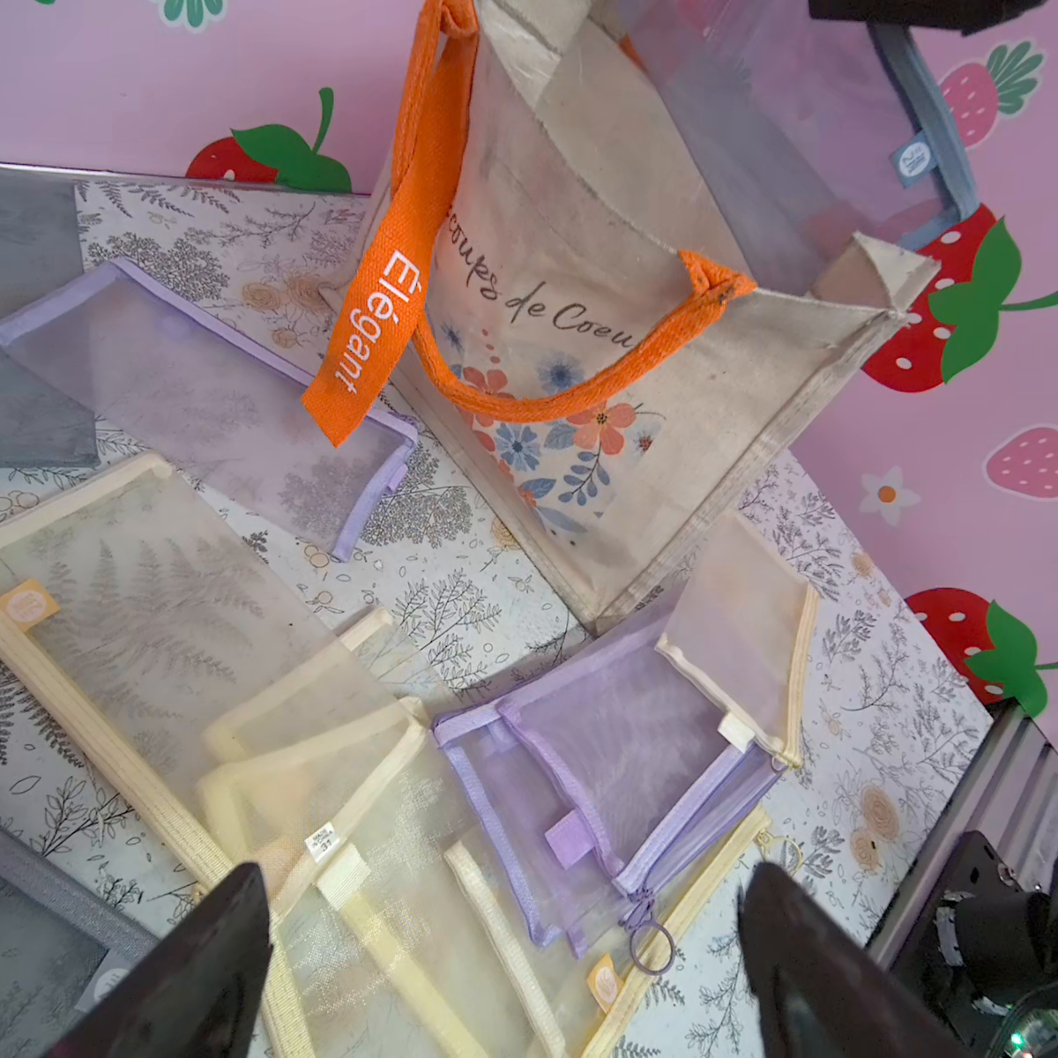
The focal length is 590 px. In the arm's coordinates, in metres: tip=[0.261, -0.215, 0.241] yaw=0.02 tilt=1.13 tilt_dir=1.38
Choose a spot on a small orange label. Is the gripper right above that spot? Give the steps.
Small orange label: at (26, 604)
Going straight down, the gripper lands at: (311, 957)
Offset right in the picture ≈ -0.159 m
Offset up in the picture ≈ 0.132 m
Picture right, in the arm's axes = (cos(yaw), sin(yaw)) = (cos(0.02), sin(0.02)) = (1.000, 0.020)
Picture up, in the arm's axes = (-sin(yaw), cos(yaw)) = (-0.020, 1.000)
Move = offset right × picture right + offset up × picture up = -0.159 × (1.000, 0.020) + 0.132 × (-0.020, 1.000) = (-0.162, 0.129) m
New position = tip + move = (0.261, -0.215) + (-0.162, 0.129) = (0.099, -0.086) m
Distance to move = √((-0.162)² + 0.129²) = 0.207 m
Lined up (within 0.02 m)? 0.207 ≥ 0.02, so no
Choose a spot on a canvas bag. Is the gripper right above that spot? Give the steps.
Canvas bag: at (608, 428)
Going straight down, the gripper lands at: (311, 957)
Offset right in the picture ≈ 0.103 m
Offset up in the picture ≈ 0.234 m
Picture right, in the arm's axes = (cos(yaw), sin(yaw)) = (cos(0.02), sin(0.02)) = (1.000, 0.020)
Picture up, in the arm's axes = (-sin(yaw), cos(yaw)) = (-0.020, 1.000)
Move = offset right × picture right + offset up × picture up = 0.103 × (1.000, 0.020) + 0.234 × (-0.020, 1.000) = (0.098, 0.236) m
New position = tip + move = (0.261, -0.215) + (0.098, 0.236) = (0.359, 0.021) m
Distance to move = √(0.098² + 0.236²) = 0.256 m
Lined up (within 0.02 m)? 0.256 ≥ 0.02, so no
